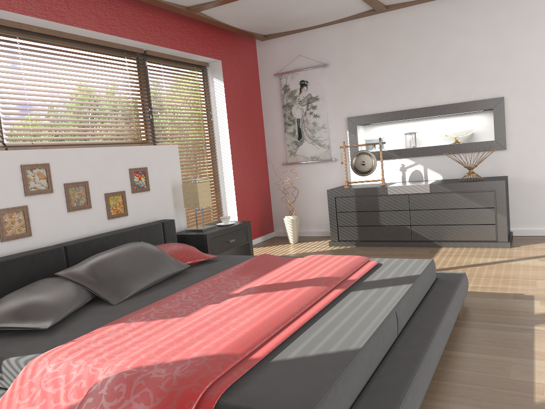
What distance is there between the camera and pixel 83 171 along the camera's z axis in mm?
3404

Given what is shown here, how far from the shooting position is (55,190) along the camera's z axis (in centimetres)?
320

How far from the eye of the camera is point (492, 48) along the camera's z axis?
4579 mm

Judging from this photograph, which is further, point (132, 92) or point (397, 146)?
point (397, 146)

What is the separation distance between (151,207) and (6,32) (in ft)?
5.36

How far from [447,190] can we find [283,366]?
3.34 m

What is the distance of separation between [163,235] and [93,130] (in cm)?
102

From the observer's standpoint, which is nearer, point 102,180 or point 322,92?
point 102,180

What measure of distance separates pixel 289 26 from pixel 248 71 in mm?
882

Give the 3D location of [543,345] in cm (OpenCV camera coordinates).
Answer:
(128, 67, 222)

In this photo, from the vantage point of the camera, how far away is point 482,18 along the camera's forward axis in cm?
459

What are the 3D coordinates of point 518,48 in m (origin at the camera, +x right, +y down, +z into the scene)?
(2.33, -1.48, 4.47)

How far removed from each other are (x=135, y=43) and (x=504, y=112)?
3.51 meters

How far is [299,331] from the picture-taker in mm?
1866

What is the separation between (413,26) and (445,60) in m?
0.49

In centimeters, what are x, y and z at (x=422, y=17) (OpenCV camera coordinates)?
(154, -192, 485)

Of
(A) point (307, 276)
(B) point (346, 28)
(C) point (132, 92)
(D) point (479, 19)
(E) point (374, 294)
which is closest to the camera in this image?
(E) point (374, 294)

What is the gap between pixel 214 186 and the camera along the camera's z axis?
5.28 meters

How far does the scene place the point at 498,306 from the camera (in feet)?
9.17

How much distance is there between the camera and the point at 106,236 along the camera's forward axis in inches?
131

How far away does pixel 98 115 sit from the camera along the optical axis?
390 cm

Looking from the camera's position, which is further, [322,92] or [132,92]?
[322,92]

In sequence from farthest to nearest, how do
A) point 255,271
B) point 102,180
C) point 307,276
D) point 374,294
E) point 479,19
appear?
point 479,19 → point 102,180 → point 255,271 → point 307,276 → point 374,294
